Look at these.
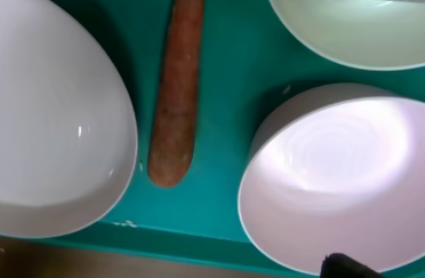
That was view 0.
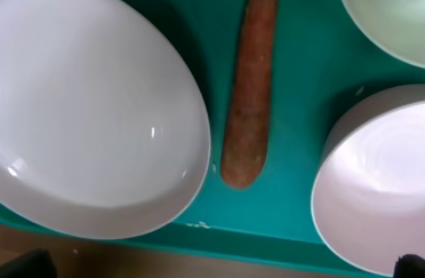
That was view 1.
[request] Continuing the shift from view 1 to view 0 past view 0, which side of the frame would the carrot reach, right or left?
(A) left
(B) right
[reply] A
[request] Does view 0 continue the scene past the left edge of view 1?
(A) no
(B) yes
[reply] A
